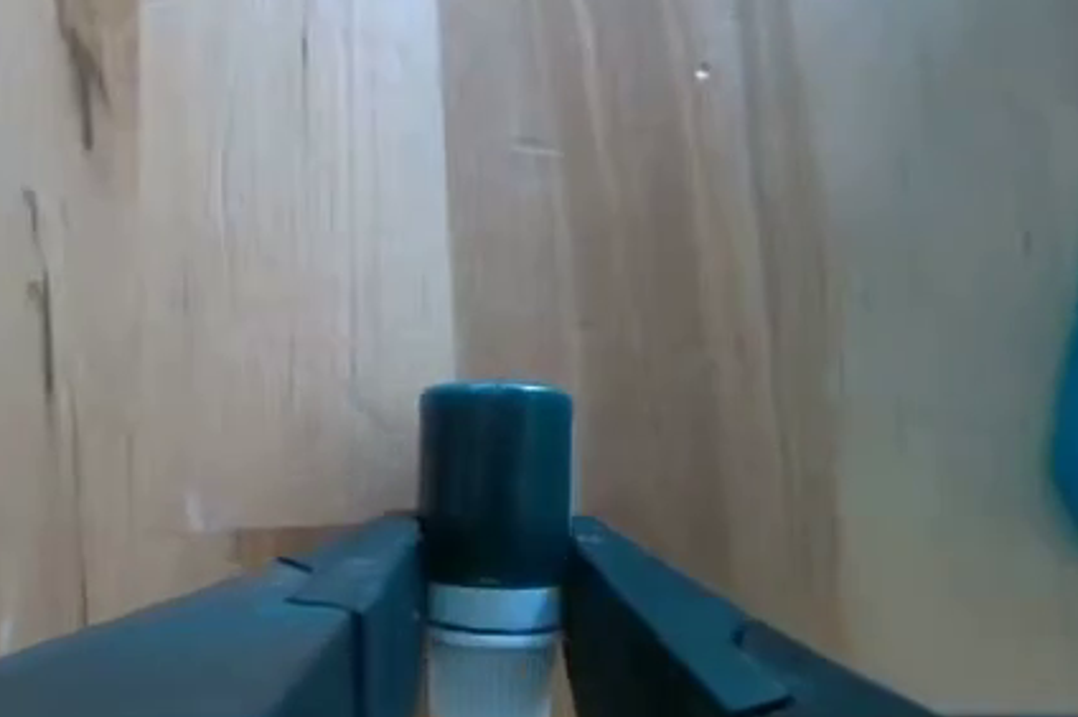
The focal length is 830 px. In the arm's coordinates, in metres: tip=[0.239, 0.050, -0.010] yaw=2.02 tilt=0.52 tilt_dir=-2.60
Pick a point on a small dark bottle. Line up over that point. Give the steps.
Small dark bottle: pixel (497, 479)
Going straight down, the gripper lands at: (500, 547)
Error right in the picture ~ -0.001 m
Error up in the picture ~ 0.008 m
Picture right, in the arm's axes = (cos(yaw), sin(yaw)) = (cos(2.02), sin(2.02)) = (-0.434, 0.901)
Picture up, in the arm's axes = (-sin(yaw), cos(yaw)) = (-0.901, -0.434)
Move = error right * picture right + error up * picture up = -0.001 * (-0.434, 0.901) + 0.008 * (-0.901, -0.434) = (-0.007, -0.004) m
New position = tip + move = (0.239, 0.050) + (-0.007, -0.004) = (0.232, 0.046) m
Length of the move = sqrt((-0.007)**2 + (-0.004)**2) = 0.008 m
Already lined up (within 0.02 m)? 0.008 < 0.02, so yes
